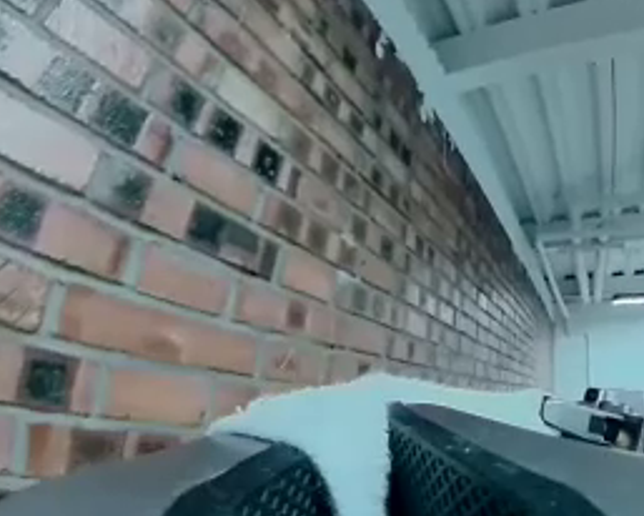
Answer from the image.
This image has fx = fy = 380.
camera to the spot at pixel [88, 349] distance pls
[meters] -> Approximately 0.31 m.
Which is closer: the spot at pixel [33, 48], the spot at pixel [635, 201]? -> I'd say the spot at pixel [33, 48].
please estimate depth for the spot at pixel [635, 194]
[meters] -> I'd say 1.87 m.
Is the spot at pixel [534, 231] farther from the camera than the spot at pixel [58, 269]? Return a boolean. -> true
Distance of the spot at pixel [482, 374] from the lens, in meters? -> 1.26 m from the camera.
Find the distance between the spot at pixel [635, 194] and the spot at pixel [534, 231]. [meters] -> It comes to 0.69 m.
